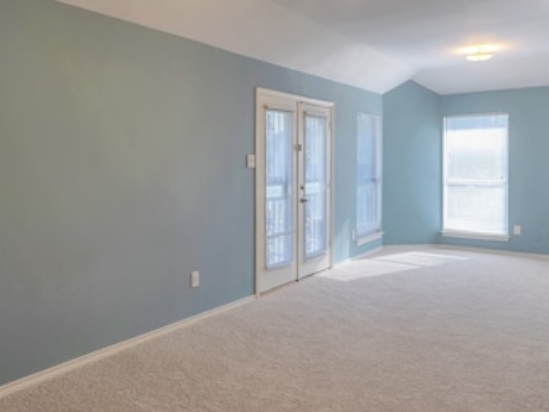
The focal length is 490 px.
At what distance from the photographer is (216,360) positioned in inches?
136

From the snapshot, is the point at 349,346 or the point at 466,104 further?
the point at 466,104

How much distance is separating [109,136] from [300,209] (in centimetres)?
271

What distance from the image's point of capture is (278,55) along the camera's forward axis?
16.3 ft

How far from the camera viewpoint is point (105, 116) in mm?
3365

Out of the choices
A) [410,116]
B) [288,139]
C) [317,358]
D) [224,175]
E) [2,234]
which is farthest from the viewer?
[410,116]

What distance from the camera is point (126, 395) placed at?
2890 millimetres

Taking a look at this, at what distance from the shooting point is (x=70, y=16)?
306 cm

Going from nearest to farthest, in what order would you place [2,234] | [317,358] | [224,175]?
[2,234] → [317,358] → [224,175]

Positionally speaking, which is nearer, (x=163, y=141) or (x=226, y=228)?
(x=163, y=141)

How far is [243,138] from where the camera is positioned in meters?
4.71

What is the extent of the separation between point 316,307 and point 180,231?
5.02 feet

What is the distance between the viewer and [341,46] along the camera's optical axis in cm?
551

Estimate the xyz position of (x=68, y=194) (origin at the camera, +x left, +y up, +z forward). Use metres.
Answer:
(1.36, 0.08, 3.16)

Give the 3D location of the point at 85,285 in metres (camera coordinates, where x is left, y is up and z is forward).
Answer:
(1.29, -0.53, 3.30)

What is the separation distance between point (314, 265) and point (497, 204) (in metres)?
3.49

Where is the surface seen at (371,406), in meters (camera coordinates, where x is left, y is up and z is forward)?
(-0.52, -1.10, 2.87)

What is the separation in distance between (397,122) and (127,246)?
5252 millimetres

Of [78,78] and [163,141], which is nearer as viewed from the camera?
[78,78]

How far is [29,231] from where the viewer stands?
294 centimetres

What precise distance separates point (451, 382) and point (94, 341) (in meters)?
2.32

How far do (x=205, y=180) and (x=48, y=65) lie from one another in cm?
169

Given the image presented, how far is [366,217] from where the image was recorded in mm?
7269
